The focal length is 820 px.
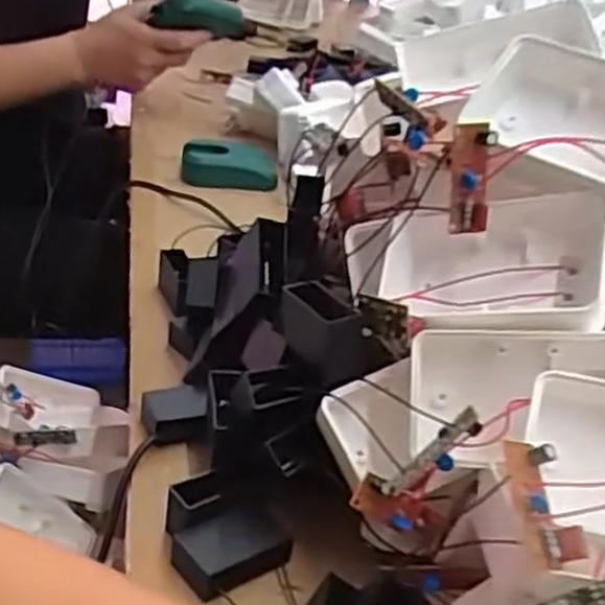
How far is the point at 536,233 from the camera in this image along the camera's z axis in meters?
0.367

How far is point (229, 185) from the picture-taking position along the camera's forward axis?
78.3 centimetres

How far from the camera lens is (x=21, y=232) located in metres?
1.018

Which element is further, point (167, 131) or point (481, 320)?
point (167, 131)

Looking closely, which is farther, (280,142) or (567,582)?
(280,142)

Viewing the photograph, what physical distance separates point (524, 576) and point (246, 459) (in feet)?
0.449

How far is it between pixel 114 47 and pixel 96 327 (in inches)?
12.92

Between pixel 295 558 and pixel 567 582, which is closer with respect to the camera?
pixel 567 582

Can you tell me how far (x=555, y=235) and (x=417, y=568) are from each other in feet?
0.497

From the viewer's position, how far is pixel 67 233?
3.329ft

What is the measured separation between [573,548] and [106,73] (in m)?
0.799

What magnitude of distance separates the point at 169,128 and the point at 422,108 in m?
0.552

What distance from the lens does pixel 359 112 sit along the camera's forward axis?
0.455 metres

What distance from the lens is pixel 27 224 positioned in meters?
1.015

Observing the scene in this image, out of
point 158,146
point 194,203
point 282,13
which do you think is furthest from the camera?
point 282,13

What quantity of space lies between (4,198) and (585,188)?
82.7cm

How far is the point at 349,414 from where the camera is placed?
14.06 inches

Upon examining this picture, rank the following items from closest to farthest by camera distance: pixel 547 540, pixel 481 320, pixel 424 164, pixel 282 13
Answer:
pixel 547 540
pixel 481 320
pixel 424 164
pixel 282 13

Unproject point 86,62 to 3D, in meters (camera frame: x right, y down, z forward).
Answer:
(-0.244, -0.268, 0.927)

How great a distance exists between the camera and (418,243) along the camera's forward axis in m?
0.393

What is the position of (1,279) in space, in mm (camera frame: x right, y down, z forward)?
(-390, -31, 1030)

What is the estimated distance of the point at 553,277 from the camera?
1.195ft

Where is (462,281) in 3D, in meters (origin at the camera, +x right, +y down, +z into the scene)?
(0.069, -0.008, 0.375)
